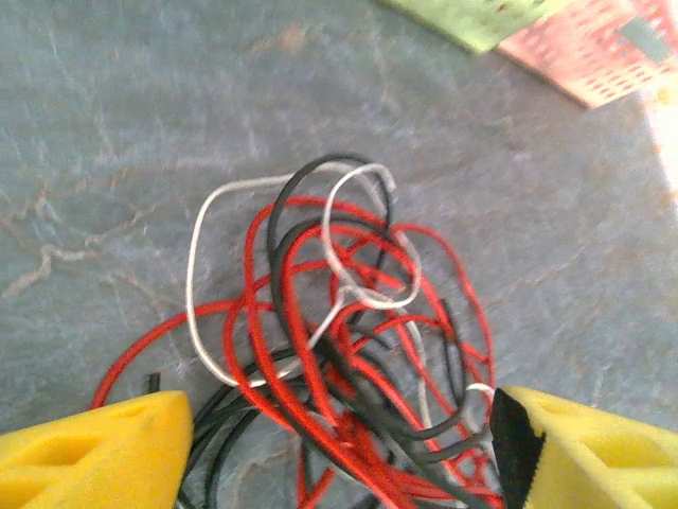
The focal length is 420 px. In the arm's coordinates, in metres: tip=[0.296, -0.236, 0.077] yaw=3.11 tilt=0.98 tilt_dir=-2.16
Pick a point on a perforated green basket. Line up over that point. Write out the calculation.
Perforated green basket: at (479, 23)
Where the gripper would land: (278, 408)
Offset right in the image ~ 0.150 m
Offset up in the image ~ 0.244 m
Image right, in the arm's axes = (cos(yaw), sin(yaw)) = (cos(3.11), sin(3.11)) = (-1.000, 0.032)
Image up, in the arm's axes = (-sin(yaw), cos(yaw)) = (-0.032, -1.000)
Move = offset right * image right + offset up * image up = 0.150 * (-1.000, 0.032) + 0.244 * (-0.032, -1.000) = (-0.158, -0.239) m
New position = tip + move = (0.296, -0.236) + (-0.158, -0.239) = (0.138, -0.475) m
Length of the move = sqrt((-0.158)**2 + (-0.239)**2) = 0.287 m
Lined up to begin with (within 0.02 m)? 0.287 >= 0.02, so no
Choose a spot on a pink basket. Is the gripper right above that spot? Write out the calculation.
Pink basket: at (577, 48)
Where the gripper would land: (278, 408)
Offset right in the image ~ 0.262 m
Offset up in the image ~ 0.274 m
Image right, in the arm's axes = (cos(yaw), sin(yaw)) = (cos(3.11), sin(3.11)) = (-1.000, 0.032)
Image up, in the arm's axes = (-sin(yaw), cos(yaw)) = (-0.032, -1.000)
Move = offset right * image right + offset up * image up = 0.262 * (-1.000, 0.032) + 0.274 * (-0.032, -1.000) = (-0.271, -0.266) m
New position = tip + move = (0.296, -0.236) + (-0.271, -0.266) = (0.025, -0.502) m
Length of the move = sqrt((-0.271)**2 + (-0.266)**2) = 0.380 m
Lined up (within 0.02 m)? 0.380 >= 0.02, so no
